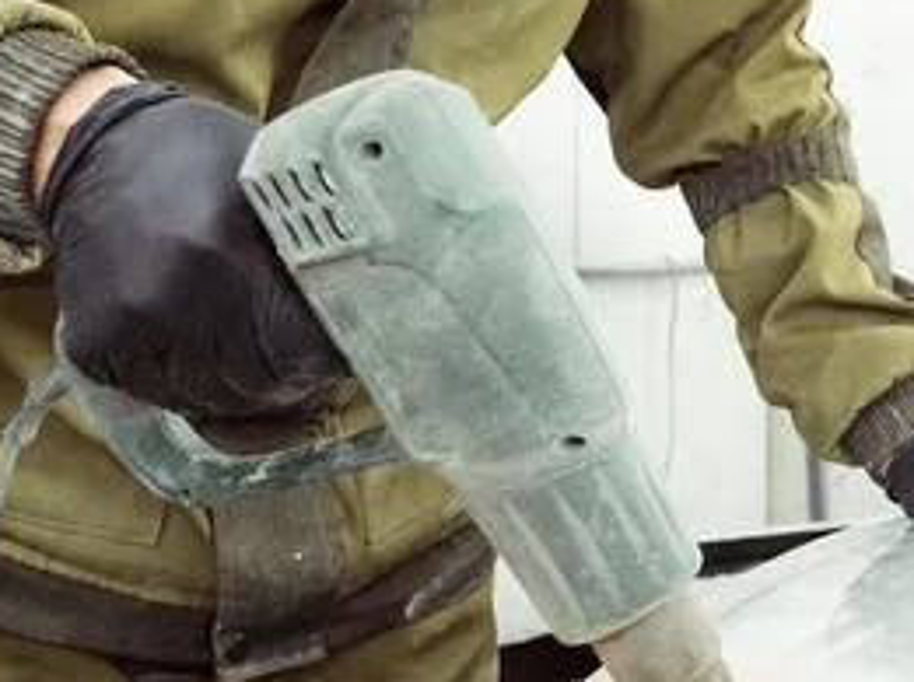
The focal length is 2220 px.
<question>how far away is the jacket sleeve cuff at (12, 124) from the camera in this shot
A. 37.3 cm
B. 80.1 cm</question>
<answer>B.</answer>
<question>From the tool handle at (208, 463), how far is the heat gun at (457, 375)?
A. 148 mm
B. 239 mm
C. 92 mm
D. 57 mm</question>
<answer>A.</answer>
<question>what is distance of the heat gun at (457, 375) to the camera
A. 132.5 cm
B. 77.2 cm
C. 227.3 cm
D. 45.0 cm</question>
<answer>B.</answer>
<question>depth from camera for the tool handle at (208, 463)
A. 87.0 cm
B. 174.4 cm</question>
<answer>A.</answer>
